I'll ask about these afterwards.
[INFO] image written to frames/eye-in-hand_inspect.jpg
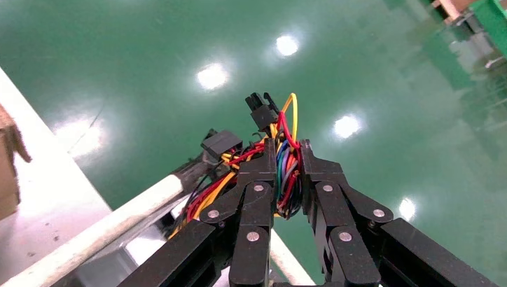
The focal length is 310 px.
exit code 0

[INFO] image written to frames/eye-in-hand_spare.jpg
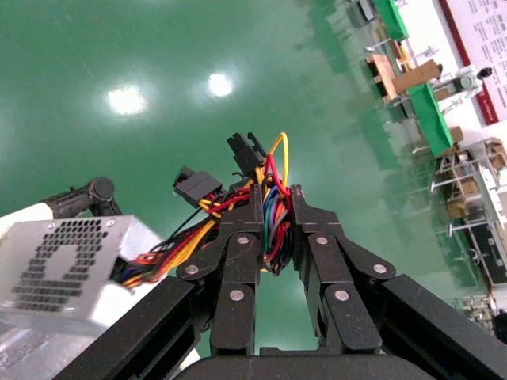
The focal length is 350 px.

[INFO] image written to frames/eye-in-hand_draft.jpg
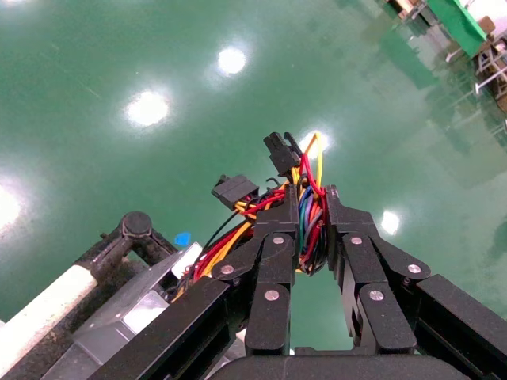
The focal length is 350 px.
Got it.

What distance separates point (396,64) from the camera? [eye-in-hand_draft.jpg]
About 3.65 m

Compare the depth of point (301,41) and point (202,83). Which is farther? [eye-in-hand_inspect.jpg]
Point (301,41)

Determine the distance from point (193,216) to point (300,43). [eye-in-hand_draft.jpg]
About 1.82 m

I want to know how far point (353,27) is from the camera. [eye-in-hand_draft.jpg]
About 3.42 m

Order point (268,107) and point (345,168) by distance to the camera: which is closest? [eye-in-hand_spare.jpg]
Point (268,107)

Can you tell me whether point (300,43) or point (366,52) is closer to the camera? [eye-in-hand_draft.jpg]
Point (300,43)

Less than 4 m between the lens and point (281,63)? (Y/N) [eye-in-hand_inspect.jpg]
Y

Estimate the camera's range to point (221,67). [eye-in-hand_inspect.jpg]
About 1.77 m

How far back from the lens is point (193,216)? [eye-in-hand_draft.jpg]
About 1.49 m

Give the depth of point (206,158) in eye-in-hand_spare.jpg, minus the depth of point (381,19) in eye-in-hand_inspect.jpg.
-1.27 m

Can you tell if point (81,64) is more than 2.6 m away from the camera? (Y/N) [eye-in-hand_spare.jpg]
N

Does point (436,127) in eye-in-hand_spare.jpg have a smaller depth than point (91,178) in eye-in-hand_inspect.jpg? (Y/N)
N

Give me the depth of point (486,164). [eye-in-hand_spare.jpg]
About 4.97 m

